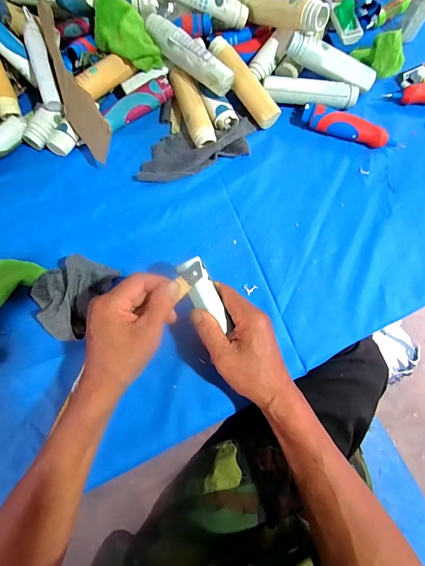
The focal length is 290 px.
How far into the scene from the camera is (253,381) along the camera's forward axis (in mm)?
289

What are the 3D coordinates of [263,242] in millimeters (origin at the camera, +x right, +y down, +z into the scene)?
(69, -54, 399)

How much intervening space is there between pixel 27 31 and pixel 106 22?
0.364 ft

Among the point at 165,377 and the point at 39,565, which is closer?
the point at 39,565

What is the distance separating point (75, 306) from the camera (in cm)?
35.0

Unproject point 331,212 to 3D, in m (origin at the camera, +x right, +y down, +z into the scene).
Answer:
(0.166, -0.098, 0.408)

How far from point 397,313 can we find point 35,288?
456 millimetres

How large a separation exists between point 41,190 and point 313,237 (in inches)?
15.26

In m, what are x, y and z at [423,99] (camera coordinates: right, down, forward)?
(0.317, -0.277, 0.443)

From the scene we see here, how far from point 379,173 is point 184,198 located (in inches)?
11.13

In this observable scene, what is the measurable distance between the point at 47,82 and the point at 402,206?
0.518 metres

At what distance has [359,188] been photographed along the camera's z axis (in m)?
0.418

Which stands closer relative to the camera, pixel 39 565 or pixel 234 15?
pixel 39 565

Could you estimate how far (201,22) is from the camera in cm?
42.3

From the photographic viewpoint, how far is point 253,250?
1.301ft

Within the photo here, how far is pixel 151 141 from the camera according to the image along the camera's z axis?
0.443 m

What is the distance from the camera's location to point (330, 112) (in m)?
0.419

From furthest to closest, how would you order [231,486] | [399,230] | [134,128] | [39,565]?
[134,128]
[399,230]
[231,486]
[39,565]

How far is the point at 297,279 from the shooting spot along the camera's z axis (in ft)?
1.269

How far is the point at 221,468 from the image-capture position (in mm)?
348

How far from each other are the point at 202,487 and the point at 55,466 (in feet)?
0.576

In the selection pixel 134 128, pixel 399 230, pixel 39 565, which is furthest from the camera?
pixel 134 128
